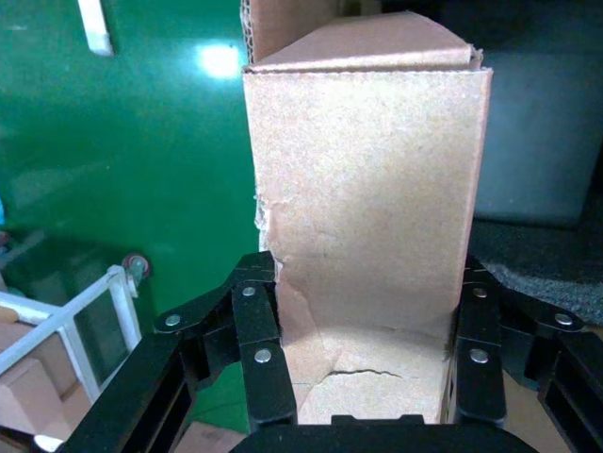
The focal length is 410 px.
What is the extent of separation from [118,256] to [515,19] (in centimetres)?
158.7

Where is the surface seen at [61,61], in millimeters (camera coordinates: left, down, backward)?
(694, -477, -1222)

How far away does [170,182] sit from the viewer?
1326mm

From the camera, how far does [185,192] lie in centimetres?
132.2

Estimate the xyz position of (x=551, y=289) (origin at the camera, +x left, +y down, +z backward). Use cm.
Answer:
(-22.4, 5.6, -35.3)

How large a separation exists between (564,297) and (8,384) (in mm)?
1237

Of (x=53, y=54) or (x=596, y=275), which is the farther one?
(x=53, y=54)

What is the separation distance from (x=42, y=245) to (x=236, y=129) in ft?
3.804

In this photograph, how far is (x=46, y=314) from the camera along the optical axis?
4.042 feet

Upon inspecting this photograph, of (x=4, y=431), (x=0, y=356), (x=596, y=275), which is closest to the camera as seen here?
(x=596, y=275)

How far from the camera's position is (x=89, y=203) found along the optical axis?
1517mm

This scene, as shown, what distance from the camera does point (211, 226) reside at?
1362 mm

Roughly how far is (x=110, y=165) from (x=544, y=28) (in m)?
1.325

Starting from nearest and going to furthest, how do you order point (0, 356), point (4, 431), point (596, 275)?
point (596, 275)
point (0, 356)
point (4, 431)

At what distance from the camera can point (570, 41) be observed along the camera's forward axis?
1.147ft

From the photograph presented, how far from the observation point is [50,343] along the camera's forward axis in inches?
46.76

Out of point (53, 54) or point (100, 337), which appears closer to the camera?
point (53, 54)

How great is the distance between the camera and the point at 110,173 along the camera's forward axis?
1.395 meters

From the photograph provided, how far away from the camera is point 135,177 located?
4.480 feet

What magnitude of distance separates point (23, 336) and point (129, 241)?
463 millimetres

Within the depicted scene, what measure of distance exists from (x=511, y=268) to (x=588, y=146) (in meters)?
0.144

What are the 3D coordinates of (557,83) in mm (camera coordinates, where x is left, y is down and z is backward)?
(-239, -133, -369)

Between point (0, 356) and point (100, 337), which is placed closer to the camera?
point (0, 356)
